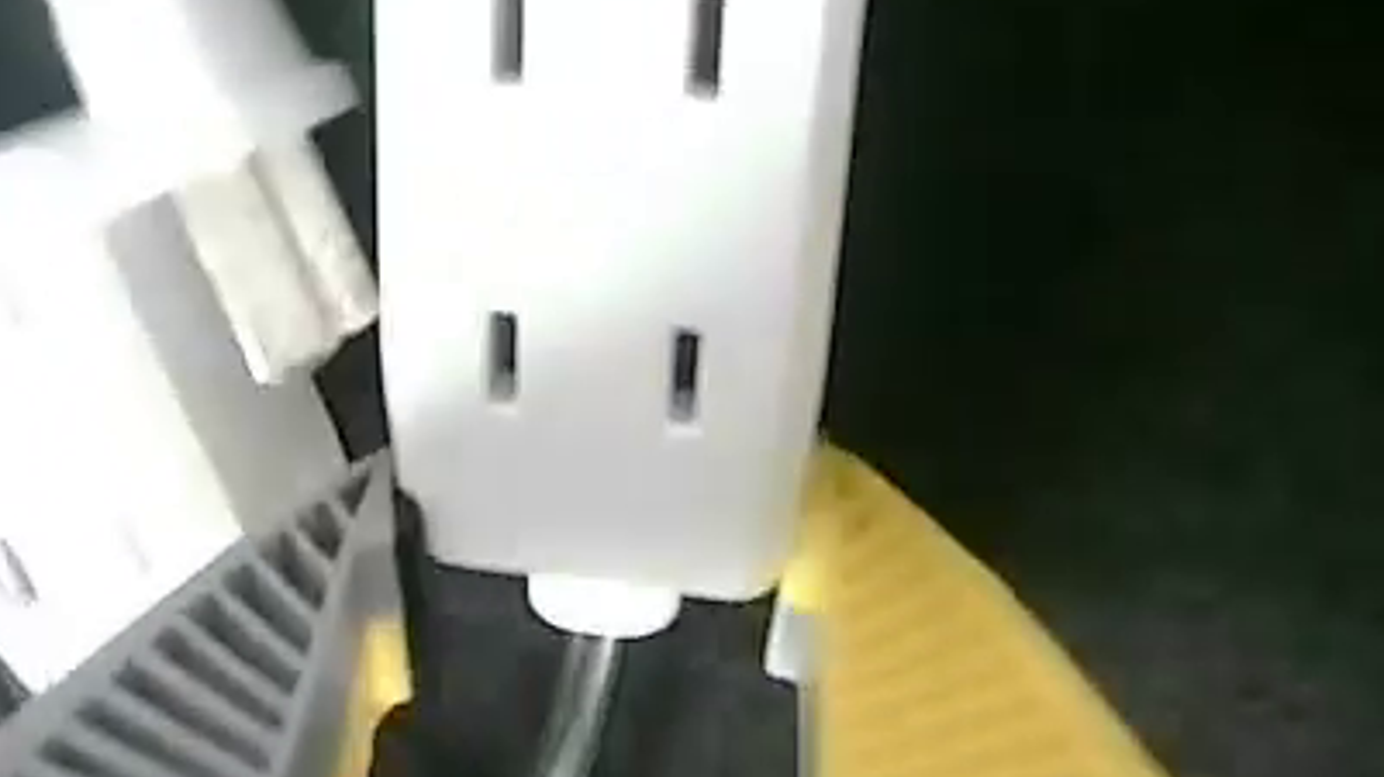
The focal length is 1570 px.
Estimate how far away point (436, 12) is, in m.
0.103
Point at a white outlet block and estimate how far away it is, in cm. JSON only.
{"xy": [616, 164], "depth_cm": 10.5}
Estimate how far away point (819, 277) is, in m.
0.106
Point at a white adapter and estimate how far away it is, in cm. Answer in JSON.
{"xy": [39, 371], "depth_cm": 13.6}
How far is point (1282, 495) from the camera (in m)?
0.114
